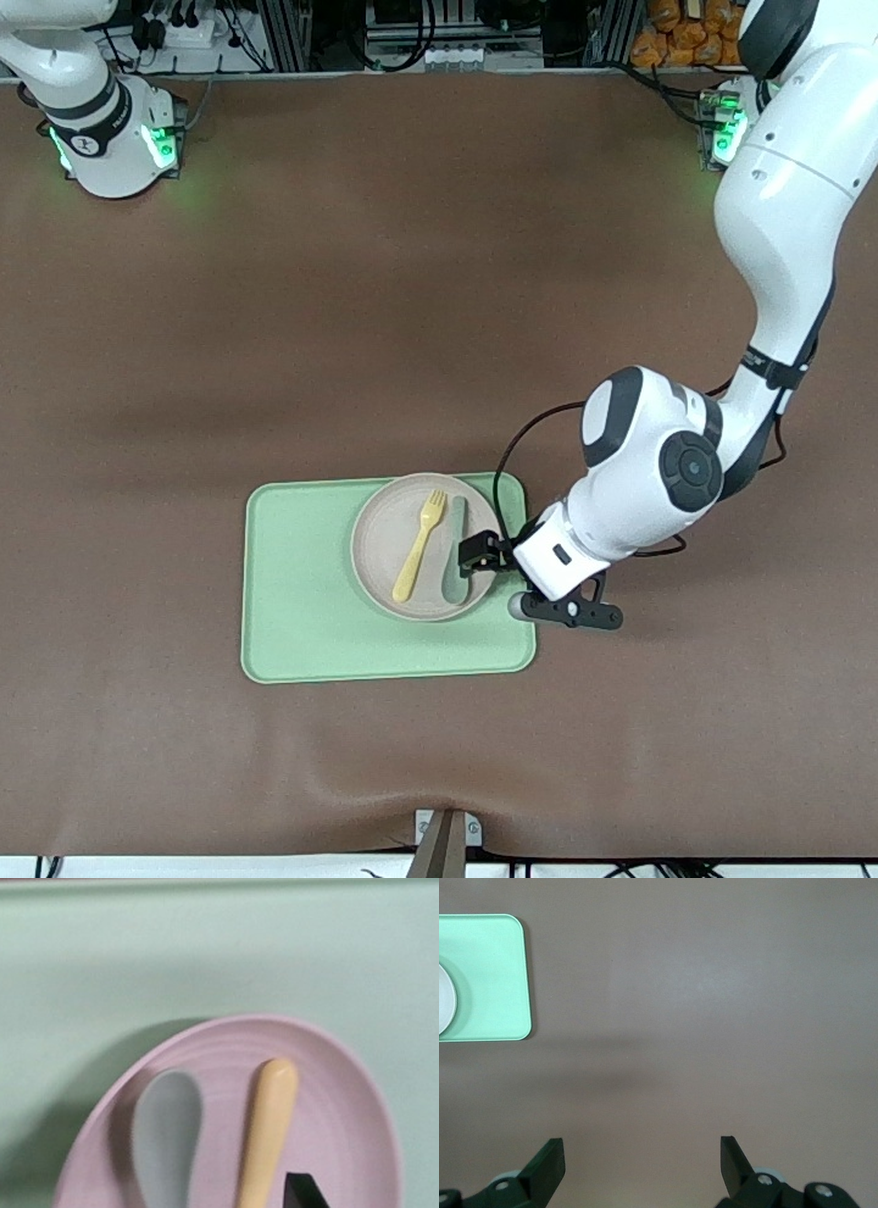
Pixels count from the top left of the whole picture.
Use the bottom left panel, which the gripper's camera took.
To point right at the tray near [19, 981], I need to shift 49 mm to the left and 65 mm up.
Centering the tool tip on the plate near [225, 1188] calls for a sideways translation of 41 mm to the right.
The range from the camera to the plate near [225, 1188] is 256 mm.
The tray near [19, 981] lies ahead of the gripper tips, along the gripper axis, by 65 mm.
